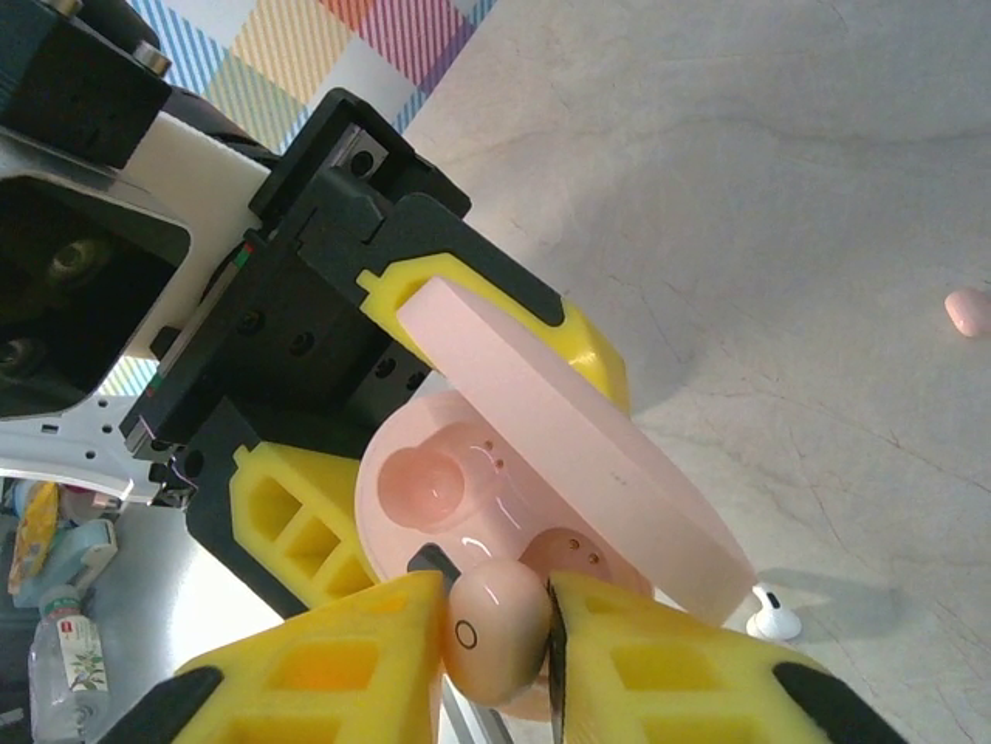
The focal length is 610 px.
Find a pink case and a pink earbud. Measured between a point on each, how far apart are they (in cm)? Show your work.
Pink case: at (582, 479), depth ≈ 6.8 cm
Pink earbud: at (497, 626), depth ≈ 8.0 cm
Difference across the image ≈ 2.4 cm
Depth difference = 8.0 − 6.8 = 1.2 cm
Total distance = √(difference across the image² + depth difference²) = √(2.4² + 1.2²) = 2.7 cm
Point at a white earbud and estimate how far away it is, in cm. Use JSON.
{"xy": [776, 623], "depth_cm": 26.3}
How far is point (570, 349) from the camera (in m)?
0.109
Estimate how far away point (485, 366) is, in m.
0.073
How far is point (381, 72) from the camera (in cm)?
64.0
